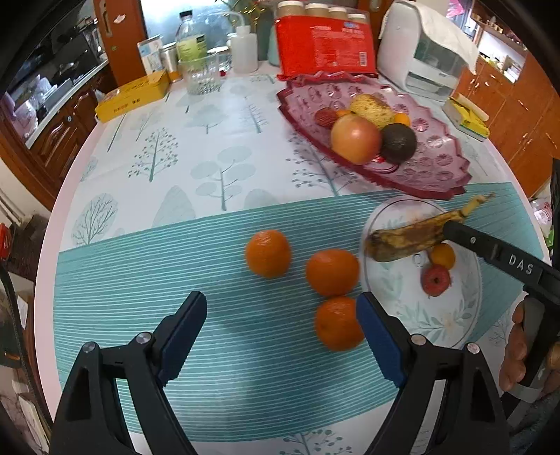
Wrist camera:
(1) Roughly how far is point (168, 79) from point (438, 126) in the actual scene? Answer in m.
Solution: 0.599 metres
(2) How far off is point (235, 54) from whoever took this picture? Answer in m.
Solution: 0.359 metres
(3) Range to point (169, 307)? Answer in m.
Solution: 0.180 metres
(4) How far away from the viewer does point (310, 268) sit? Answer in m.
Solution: 0.170 metres
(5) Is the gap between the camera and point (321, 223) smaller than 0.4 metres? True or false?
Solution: true
